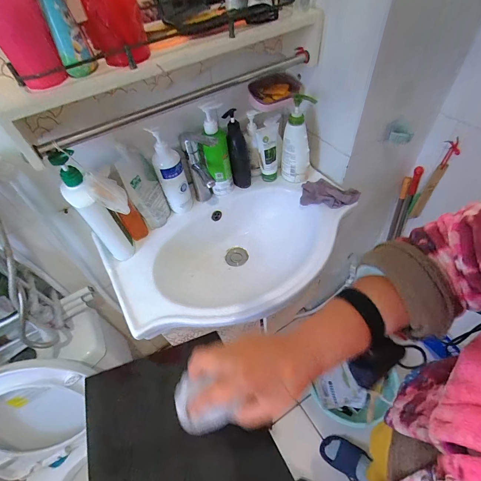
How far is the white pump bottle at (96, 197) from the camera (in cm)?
60.7
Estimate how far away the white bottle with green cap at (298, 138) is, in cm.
73.2
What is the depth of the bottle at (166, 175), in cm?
71.1
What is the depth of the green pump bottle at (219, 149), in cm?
72.5
